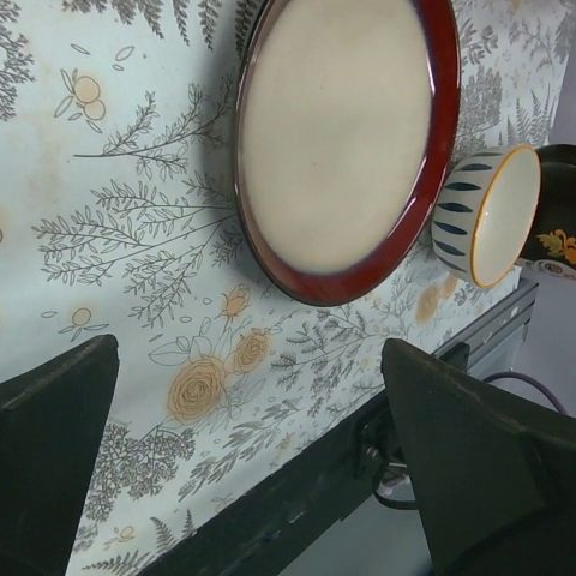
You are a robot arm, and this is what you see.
(1) The brownish floral plate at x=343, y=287 left of the gripper? Write 1 for yes and 0 for no.
Solution: 0
(2) would 6 cm of forward travel leave the gripper short of the brownish floral plate
Write 1 for yes and 0 for no.
Solution: 1
